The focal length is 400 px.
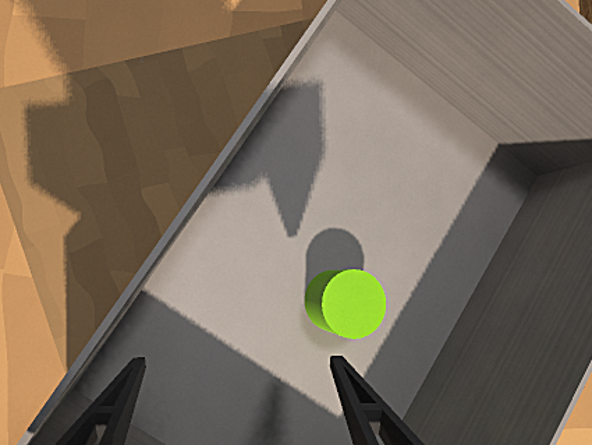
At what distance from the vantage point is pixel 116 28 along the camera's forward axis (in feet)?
0.616

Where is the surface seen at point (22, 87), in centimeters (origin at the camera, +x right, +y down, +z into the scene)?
(-12.3, -6.0, 17.1)

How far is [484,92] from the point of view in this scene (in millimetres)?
220

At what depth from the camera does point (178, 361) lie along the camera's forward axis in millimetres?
174

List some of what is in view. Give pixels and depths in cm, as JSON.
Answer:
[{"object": "cap", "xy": [346, 303], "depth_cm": 17.9}, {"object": "bin", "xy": [419, 189], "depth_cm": 22.5}]

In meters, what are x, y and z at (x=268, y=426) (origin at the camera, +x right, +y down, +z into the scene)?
(-0.014, 0.098, 0.184)

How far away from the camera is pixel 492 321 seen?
20.3 centimetres

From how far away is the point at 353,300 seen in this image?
181 mm

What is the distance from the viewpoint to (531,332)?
0.182 m

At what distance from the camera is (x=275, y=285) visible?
193mm

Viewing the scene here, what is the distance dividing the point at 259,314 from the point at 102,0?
165 millimetres

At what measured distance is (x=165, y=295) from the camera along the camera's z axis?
0.578 ft
